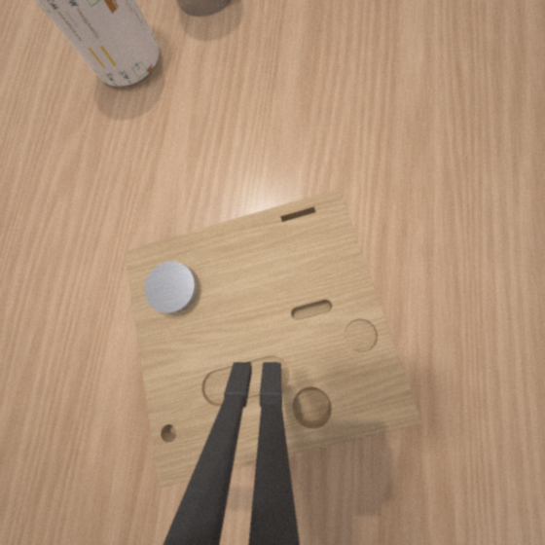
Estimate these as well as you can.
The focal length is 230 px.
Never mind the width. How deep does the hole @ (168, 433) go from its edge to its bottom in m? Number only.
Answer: 0.012
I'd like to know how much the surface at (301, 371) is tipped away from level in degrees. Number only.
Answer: 0
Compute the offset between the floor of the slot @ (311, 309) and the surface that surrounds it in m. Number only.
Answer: 0.010
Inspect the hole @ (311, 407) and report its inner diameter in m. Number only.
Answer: 0.028
